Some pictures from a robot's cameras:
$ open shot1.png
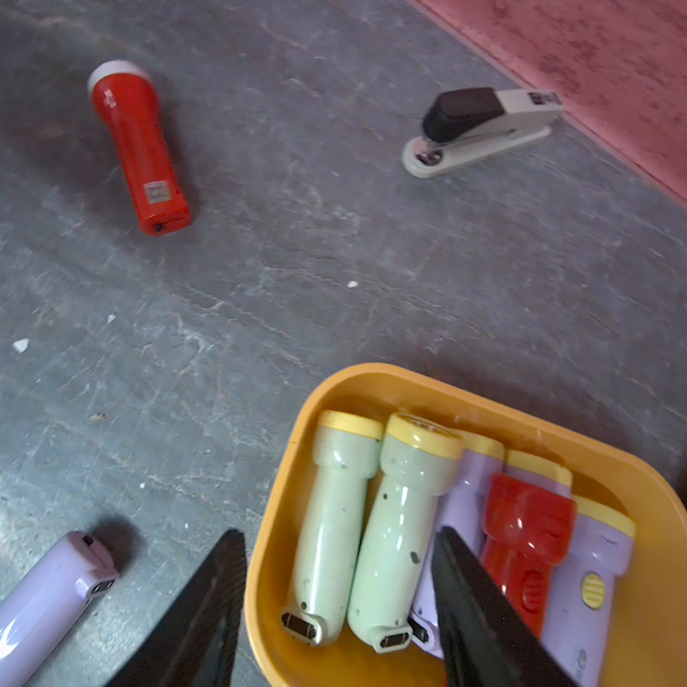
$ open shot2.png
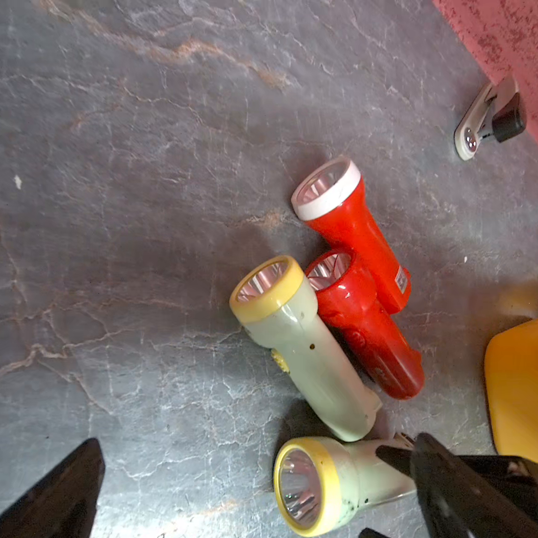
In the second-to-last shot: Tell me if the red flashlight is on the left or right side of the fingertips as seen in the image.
Left
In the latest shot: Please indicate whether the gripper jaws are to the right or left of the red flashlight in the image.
Left
